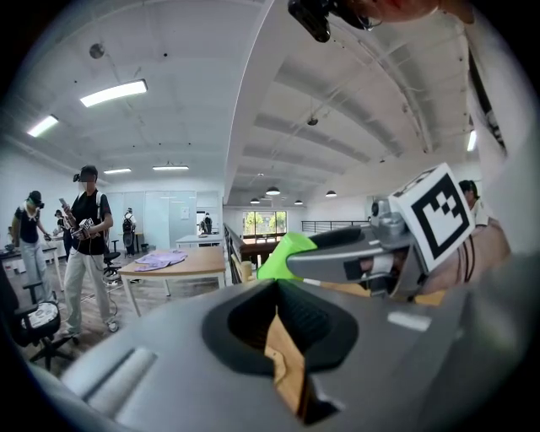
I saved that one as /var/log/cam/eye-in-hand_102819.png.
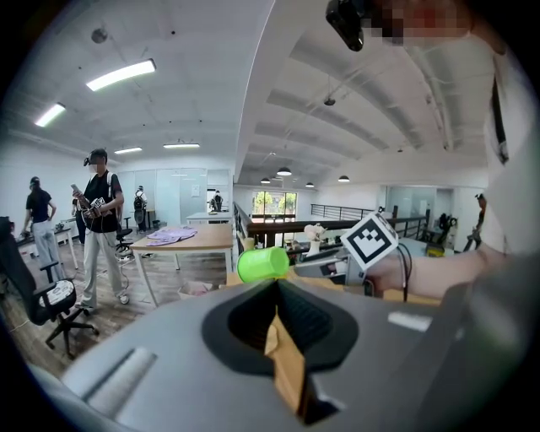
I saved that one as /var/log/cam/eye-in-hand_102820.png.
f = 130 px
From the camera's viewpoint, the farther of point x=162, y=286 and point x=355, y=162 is point x=355, y=162.
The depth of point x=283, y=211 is 7.2 metres.
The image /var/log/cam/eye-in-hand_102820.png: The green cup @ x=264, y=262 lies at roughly 0.2 metres from the camera.
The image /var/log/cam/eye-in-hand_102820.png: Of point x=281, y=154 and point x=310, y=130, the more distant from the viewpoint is point x=281, y=154.
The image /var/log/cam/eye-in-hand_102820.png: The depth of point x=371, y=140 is 3.6 metres.
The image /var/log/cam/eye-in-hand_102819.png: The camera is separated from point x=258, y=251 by 0.8 metres.
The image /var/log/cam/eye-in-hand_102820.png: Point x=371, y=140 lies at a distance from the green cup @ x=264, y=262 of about 5.8 metres.
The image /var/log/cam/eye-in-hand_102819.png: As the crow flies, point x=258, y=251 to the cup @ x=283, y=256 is 0.7 metres.
